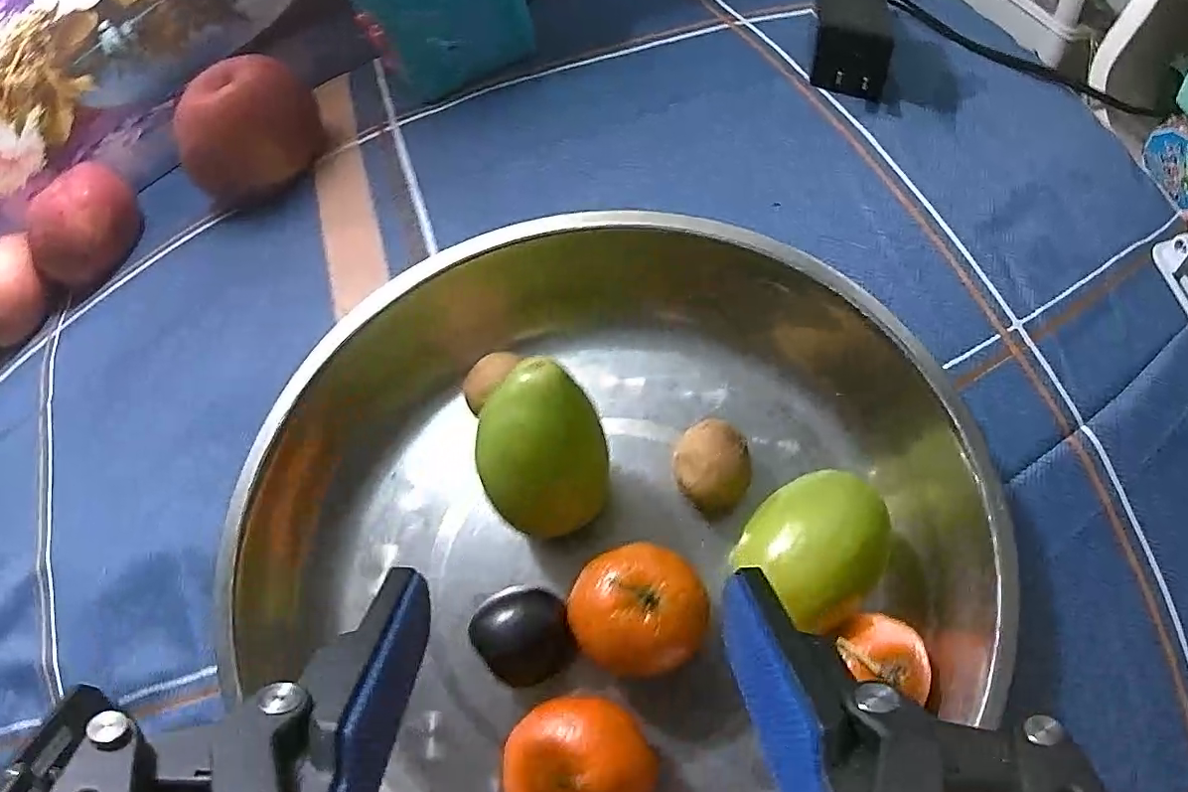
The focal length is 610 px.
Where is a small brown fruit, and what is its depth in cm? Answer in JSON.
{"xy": [709, 455], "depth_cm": 17.0}
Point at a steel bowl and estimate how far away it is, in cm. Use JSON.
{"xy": [681, 321], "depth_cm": 20.1}
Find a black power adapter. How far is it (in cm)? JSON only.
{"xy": [852, 52], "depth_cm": 22.4}
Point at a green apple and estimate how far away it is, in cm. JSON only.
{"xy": [819, 537], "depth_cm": 14.1}
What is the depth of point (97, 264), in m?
0.264
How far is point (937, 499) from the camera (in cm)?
15.6
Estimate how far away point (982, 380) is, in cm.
18.5
